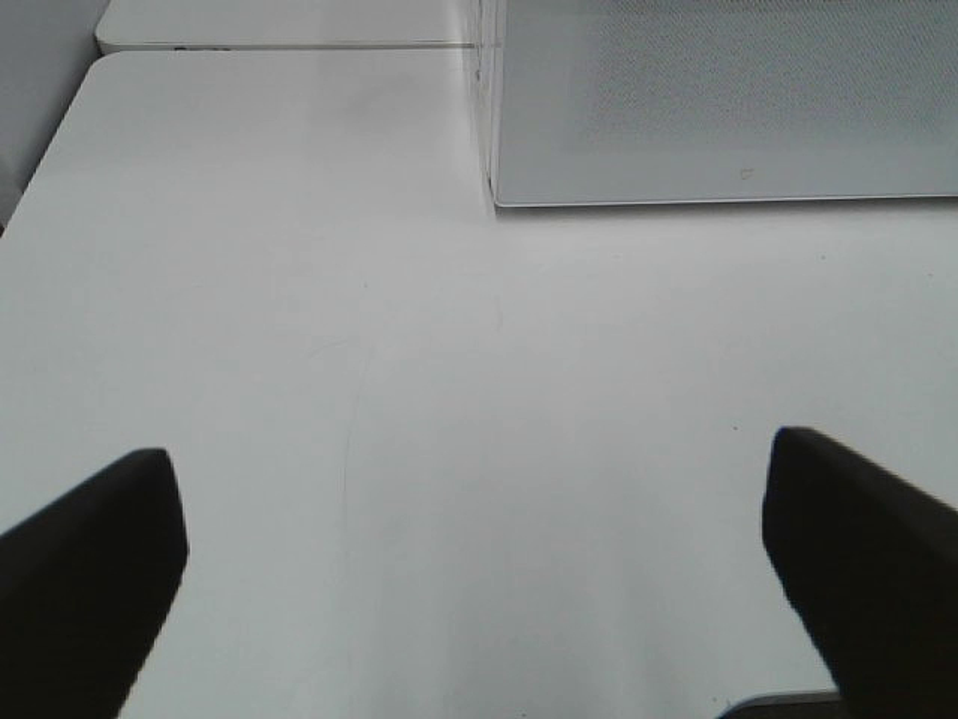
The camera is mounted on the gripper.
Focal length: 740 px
### find the forward offset of the microwave located at (617, 101) from the fingertips along the tool axis
I need it in inches. Reply in plain English.
The microwave located at (617, 101) is 15.2 inches ahead.

### alignment move for the microwave located at (617, 101) in inches? Reply in plain English.
Adjust 3.7 inches to the right and 1.5 inches up.

